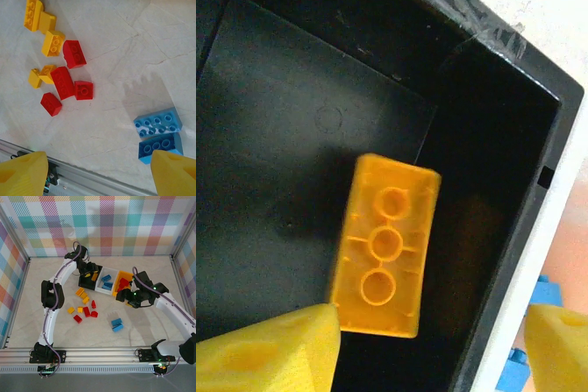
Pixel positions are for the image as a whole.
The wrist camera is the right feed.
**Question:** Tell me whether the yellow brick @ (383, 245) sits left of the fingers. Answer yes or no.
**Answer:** Yes.

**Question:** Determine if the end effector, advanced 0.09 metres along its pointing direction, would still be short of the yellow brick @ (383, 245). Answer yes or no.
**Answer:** No.

